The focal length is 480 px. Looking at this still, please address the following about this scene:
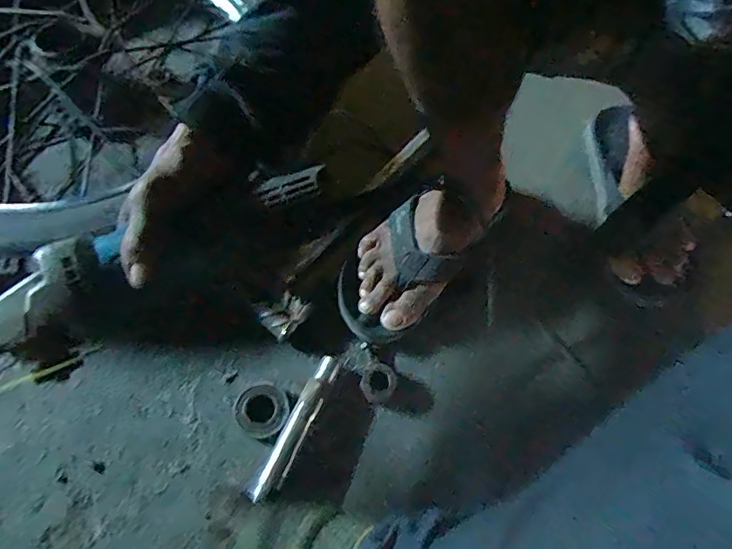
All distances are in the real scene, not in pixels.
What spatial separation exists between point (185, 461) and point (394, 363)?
211 mm

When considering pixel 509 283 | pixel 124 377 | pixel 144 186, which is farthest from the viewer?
pixel 509 283

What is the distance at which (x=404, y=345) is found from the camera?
487 millimetres

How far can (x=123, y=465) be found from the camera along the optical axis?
0.426m

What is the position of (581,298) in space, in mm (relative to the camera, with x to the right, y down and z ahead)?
(236, 26, 524)

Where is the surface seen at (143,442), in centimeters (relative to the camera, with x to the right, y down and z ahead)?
(-20.2, 15.3, 43.6)

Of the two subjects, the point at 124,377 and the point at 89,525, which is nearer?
the point at 89,525

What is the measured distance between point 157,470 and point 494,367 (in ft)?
1.094

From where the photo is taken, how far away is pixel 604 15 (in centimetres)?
42.5

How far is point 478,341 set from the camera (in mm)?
502

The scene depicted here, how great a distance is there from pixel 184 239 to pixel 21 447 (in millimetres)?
235

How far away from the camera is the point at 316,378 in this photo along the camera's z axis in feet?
1.476

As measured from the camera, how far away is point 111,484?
418 mm

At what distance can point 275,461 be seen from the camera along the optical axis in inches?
16.23

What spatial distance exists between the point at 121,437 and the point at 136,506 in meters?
0.062

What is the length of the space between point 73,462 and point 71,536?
59 mm

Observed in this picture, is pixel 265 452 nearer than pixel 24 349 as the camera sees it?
No

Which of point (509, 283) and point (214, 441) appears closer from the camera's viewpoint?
point (214, 441)

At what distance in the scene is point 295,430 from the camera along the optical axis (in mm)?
426

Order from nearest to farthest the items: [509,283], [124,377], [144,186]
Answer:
[144,186] → [124,377] → [509,283]

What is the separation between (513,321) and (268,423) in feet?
0.894

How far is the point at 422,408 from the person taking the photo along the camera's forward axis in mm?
456

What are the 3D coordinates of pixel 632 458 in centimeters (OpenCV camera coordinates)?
(12.1, 8.3, 21.7)
